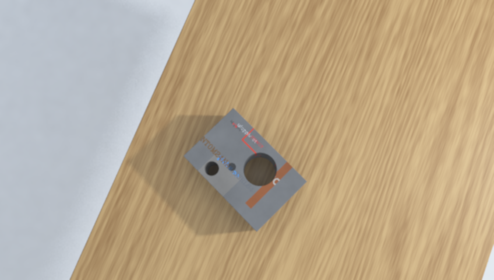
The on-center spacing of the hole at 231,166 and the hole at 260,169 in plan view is 3.8 centimeters.
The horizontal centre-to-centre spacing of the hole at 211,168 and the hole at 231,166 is 2.7 centimeters.
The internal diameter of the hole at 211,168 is 2.0 centimeters.
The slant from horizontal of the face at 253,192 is 0 deg.
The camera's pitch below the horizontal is 81 deg.
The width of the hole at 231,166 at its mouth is 1.1 centimeters.
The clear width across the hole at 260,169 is 4.5 centimeters.
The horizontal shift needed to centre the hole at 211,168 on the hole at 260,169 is 6.5 centimeters.
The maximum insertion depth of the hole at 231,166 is 0.6 centimeters.
